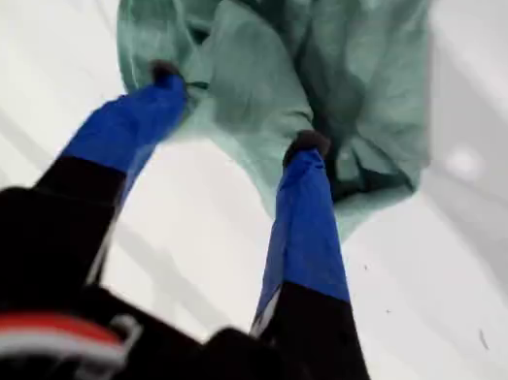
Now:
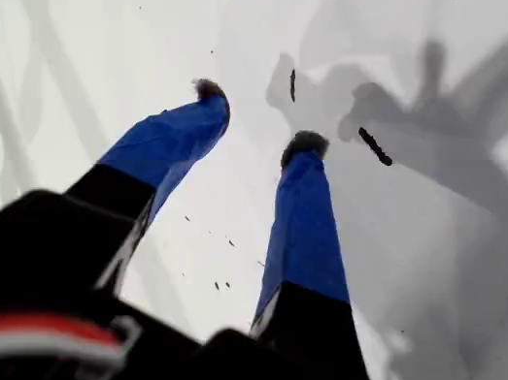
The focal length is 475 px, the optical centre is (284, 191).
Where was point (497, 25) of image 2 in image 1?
out of view
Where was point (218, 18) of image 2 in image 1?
[407, 282]
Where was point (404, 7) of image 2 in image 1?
out of view
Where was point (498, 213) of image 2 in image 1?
out of view
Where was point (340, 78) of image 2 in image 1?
out of view
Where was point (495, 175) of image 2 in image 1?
out of view
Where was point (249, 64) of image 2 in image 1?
[443, 309]
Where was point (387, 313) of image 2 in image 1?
out of view
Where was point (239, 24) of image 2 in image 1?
[429, 285]
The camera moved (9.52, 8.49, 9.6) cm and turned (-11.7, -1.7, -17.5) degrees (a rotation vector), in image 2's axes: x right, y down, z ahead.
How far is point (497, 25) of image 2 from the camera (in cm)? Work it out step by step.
Same point in image 1: out of view, so can't triangulate
Depth ≈ 11.9 cm
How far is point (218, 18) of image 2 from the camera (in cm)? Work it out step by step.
Same point in image 1: (407, 282)
Lens distortion: small
Without the rotation = (407, 282) rotated by (11.7, 1.7, 17.5) degrees = (401, 220)
Shift in y = 220 - 18 = 202 px
Pixels from centre = 220 - 191 = 29 px
Depth = (focal length * move down - pixels from centre * move ahead) / shift = (475 * 8.49 - 29 * 9.6) / 202 = (4032.75 - 278.4) / 202 = 3754.35 / 202 = 18.6 cm
